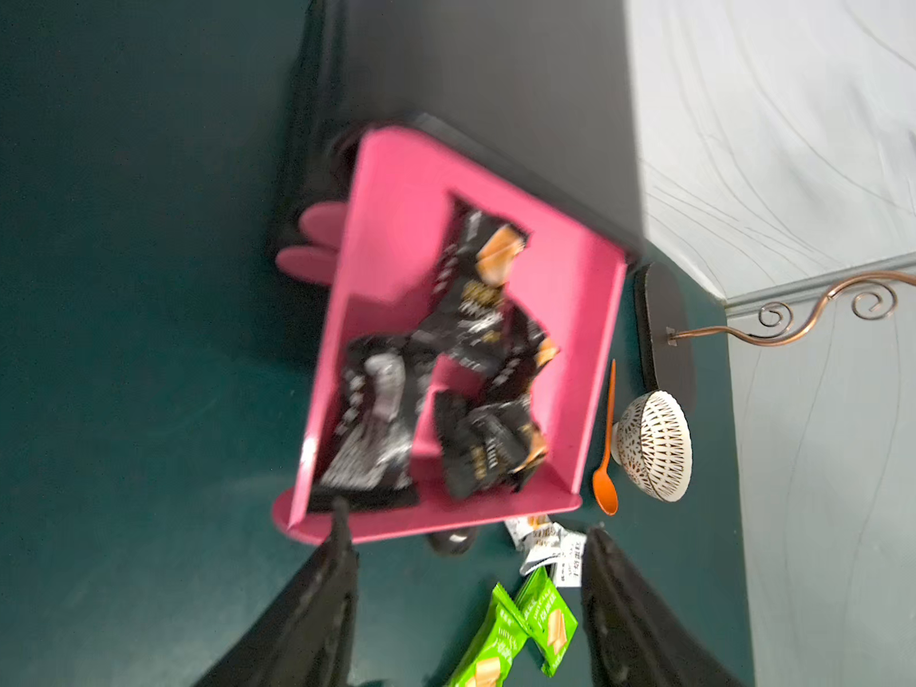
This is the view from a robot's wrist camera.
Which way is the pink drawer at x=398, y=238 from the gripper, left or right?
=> Confirmed: left.
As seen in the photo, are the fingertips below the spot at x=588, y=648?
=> No.
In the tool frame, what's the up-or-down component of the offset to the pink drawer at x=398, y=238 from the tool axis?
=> Approximately 42 millimeters up.
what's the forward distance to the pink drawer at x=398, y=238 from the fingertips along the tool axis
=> Around 125 millimeters to go.
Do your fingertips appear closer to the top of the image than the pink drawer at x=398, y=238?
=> No.
